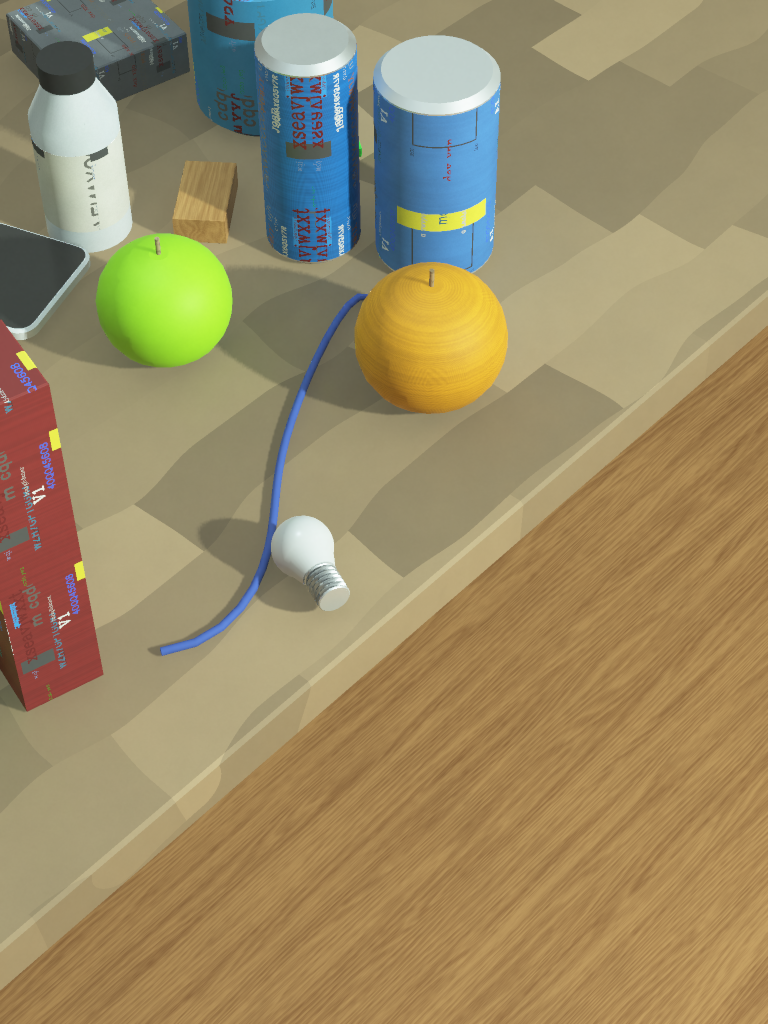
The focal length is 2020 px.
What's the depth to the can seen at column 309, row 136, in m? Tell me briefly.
It's 1.05m away.
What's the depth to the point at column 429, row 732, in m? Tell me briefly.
It's 1.76m away.
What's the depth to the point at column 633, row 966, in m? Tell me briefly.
It's 1.61m away.
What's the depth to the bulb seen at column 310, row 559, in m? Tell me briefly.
It's 0.95m away.
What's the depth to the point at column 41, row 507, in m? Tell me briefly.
It's 0.84m away.
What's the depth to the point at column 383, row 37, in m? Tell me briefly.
It's 1.26m away.
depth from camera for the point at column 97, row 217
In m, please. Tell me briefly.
Close to 1.11m.
